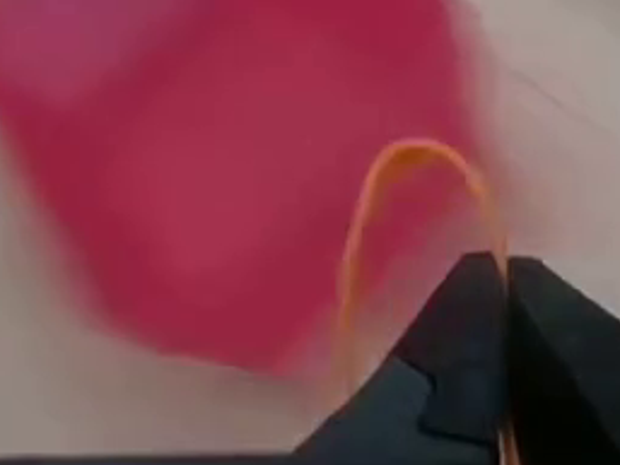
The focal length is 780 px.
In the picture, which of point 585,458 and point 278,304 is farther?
point 278,304

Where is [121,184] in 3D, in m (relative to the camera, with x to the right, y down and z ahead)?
(-0.069, -0.019, 0.306)

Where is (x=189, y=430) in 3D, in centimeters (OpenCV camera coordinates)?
(-3.5, 5.9, 25.2)

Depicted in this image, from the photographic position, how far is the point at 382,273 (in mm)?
249

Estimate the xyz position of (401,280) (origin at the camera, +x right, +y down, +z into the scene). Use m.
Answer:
(0.029, 0.015, 0.244)

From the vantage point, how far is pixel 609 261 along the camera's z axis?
0.715 feet

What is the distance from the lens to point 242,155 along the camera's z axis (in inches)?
11.34

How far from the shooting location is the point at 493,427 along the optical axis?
63 millimetres

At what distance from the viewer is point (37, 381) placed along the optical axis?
28.4 centimetres

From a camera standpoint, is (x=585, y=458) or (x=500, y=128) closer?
(x=585, y=458)

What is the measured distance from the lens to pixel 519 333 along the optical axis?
0.284 ft

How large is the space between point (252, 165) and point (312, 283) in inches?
2.23

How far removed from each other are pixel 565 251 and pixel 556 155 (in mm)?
34

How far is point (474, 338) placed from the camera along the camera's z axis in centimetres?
7.9

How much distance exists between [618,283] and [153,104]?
193mm

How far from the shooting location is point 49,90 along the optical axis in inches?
12.53

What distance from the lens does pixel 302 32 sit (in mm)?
306

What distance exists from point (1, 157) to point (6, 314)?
0.250 ft

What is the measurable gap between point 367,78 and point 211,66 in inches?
2.75

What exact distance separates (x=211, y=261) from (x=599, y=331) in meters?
0.202
